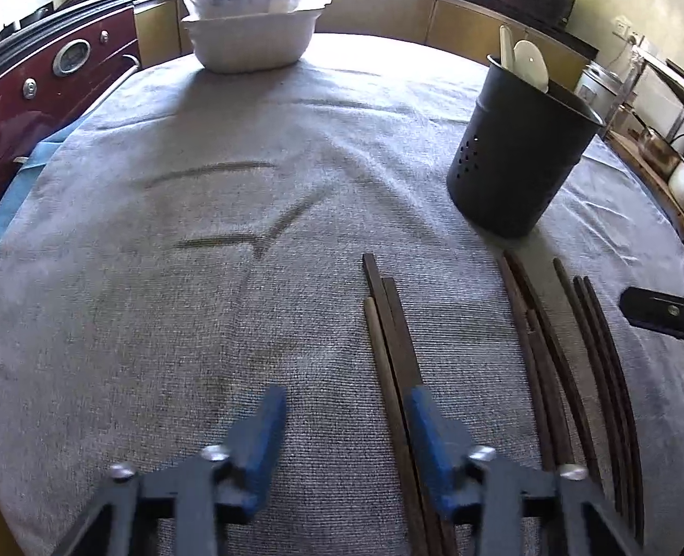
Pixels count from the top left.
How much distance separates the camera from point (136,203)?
18.2 centimeters
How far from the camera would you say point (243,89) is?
29.4 centimeters
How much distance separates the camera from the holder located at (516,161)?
15.5 centimeters
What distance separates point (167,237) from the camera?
16.8 centimeters
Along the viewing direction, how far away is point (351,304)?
15.4 centimeters
